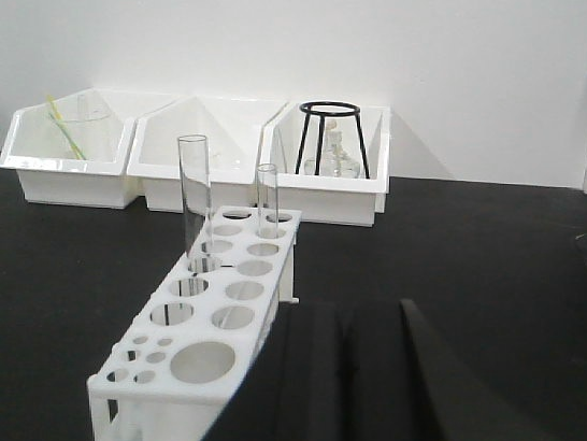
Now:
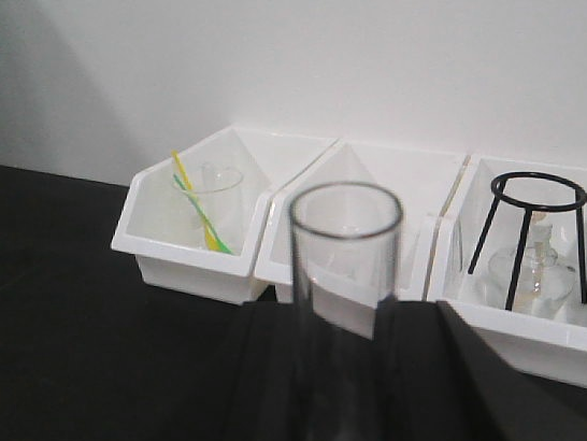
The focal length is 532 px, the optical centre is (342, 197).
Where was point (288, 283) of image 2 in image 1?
[157, 176]
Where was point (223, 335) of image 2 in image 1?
[102, 223]
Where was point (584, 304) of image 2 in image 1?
hidden
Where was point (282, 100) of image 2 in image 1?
[137, 64]
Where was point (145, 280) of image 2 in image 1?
[28, 198]
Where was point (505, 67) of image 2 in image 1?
[307, 34]
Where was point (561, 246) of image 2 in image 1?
[350, 150]
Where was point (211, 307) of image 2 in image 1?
[89, 211]
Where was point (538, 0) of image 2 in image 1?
out of view
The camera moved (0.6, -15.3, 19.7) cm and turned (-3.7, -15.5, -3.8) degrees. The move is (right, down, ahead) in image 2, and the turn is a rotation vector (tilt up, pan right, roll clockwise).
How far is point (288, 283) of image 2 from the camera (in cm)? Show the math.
Same point in image 1: (157, 176)
Lens distortion: small
With the camera's turn undone = (157, 176) rotated by (3.7, 15.5, 3.8) degrees = (310, 136)
Parallax in y = 136 − 283 = -147 px
Pixels from centre = 136 − 197 = -61 px
Depth = (focal length × move down − pixels from centre × move ahead) ÷ parallax = (532 × (-15.3) − (-61) × 19.7) ÷ (-147) = (-8139.6 − (-1201.7)) ÷ (-147) = -6937.9 ÷ (-147) = 47.2 cm
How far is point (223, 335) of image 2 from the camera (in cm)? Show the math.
Same point in image 1: (102, 223)
Lens distortion: small
With the camera's turn undone = (102, 223) rotated by (3.7, 15.5, 3.8) degrees = (260, 178)
Parallax in y = 178 − 335 = -157 px
Pixels from centre = 178 − 197 = -19 px
Depth = (focal length × move down − pixels from centre × move ahead) ÷ parallax = (532 × (-15.3) − (-19) × 19.7) ÷ (-157) = (-8139.6 − (-374.3)) ÷ (-157) = -7765.3 ÷ (-157) = 49.5 cm
